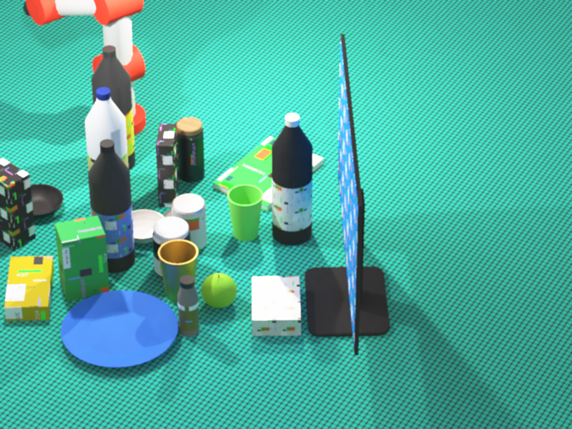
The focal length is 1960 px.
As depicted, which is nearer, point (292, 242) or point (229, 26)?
point (292, 242)

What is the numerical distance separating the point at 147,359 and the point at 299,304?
0.34 meters

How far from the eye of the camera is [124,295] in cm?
412.9

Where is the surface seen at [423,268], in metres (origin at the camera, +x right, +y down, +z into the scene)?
(0.296, 0.116, 4.226)

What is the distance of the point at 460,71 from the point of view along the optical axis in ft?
15.87

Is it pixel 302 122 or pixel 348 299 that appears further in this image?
pixel 302 122

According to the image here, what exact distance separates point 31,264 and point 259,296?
1.634 ft

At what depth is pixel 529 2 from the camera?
5.09 meters

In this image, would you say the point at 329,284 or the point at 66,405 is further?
the point at 329,284

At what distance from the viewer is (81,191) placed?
444.3 cm

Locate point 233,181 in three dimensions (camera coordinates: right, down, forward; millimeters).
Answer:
(-119, -75, 4449)

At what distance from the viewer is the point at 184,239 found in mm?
4144

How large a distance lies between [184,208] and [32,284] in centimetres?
36.5

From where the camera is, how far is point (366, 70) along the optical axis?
190.49 inches

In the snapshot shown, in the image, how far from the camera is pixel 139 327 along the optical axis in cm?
406.7

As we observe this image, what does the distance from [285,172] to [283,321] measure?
340 millimetres

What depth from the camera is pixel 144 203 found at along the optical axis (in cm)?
440.9
